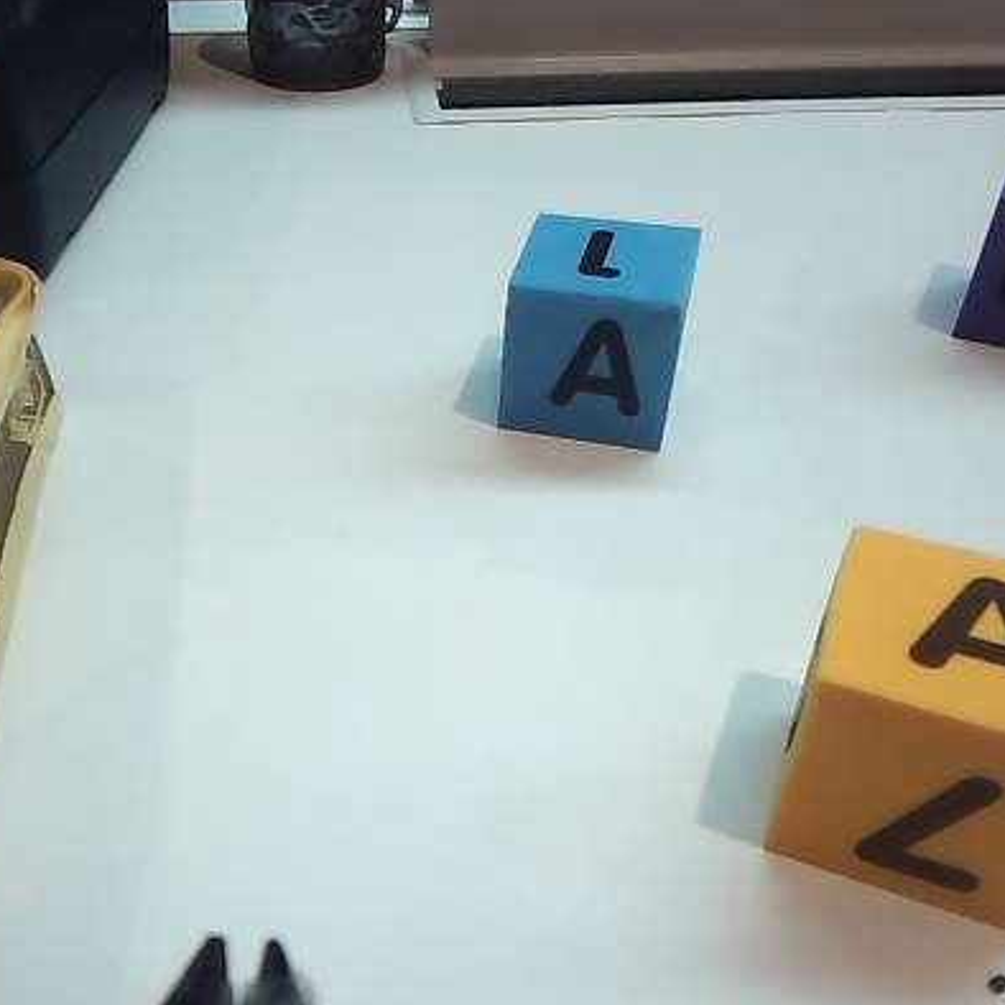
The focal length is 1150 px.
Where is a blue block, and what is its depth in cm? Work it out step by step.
Pixel: (600, 286)
Edges: (577, 438), (611, 221)
Apparent span = √((611 − 577)² + (438 − 221)²) = 220 px
Real span ≈ 6.8 cm
Depth = focal length × real span / apparent span = 1150 × 6.8 / 220 = 35.5 cm
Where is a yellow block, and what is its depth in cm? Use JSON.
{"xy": [957, 733], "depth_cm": 20.3}
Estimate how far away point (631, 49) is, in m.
0.656
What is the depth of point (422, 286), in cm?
44.2
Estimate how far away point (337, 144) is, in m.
0.560
